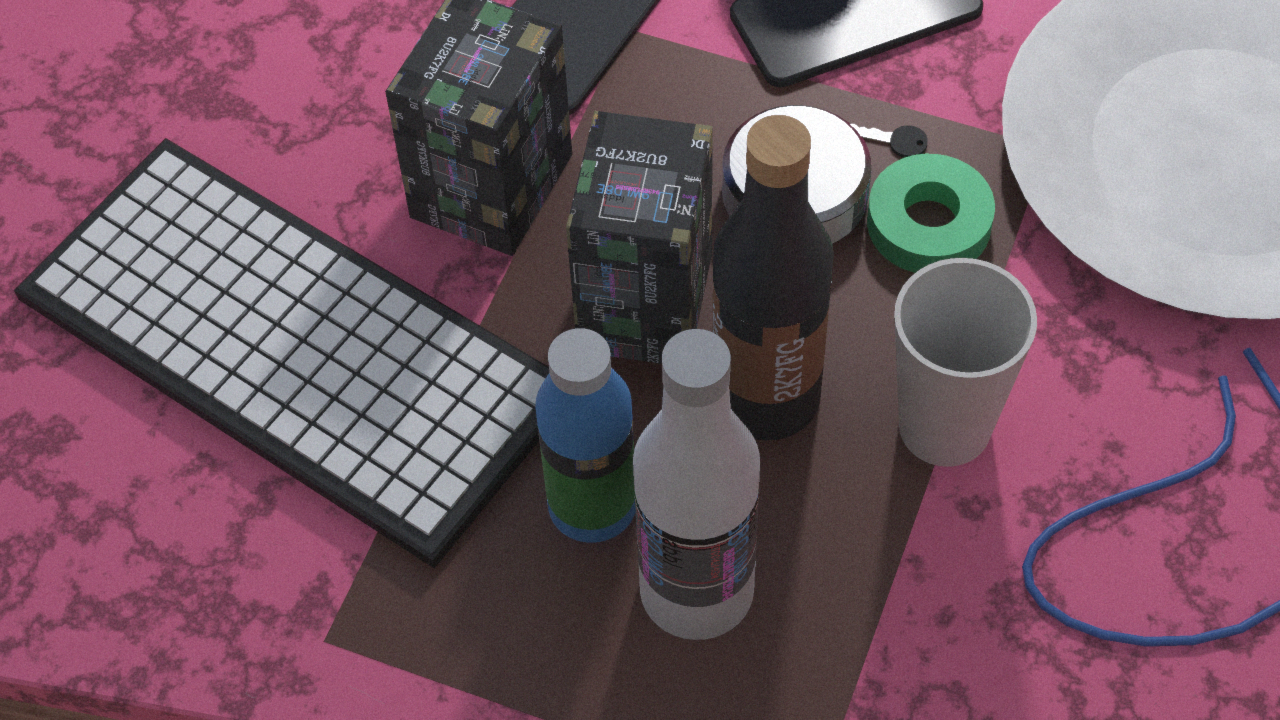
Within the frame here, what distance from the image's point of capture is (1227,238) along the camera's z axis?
1.270 m

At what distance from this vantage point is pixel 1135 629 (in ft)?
3.771

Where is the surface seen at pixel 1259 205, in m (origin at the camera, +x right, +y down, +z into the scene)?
(0.357, -0.089, 1.281)

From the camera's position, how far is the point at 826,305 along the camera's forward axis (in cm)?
112.9

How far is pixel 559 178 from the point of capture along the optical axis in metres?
1.307

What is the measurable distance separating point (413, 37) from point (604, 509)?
14.52 inches

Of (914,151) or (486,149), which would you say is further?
(914,151)

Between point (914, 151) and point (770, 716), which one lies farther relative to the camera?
point (914, 151)

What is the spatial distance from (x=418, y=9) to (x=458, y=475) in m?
0.339

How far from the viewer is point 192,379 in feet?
4.007

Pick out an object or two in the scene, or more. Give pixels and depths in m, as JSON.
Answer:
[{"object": "cup", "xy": [960, 337], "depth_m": 1.185}]

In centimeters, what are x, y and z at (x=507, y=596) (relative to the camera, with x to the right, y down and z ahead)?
(-7.0, 12.4, 116.7)

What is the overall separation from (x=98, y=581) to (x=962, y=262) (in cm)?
48.3

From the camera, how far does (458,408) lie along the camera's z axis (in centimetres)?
120.8

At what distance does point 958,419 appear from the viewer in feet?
3.759

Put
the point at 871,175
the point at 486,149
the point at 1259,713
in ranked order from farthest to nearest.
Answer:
the point at 871,175, the point at 486,149, the point at 1259,713

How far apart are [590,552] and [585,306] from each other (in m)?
0.133

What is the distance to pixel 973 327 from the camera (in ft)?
3.856
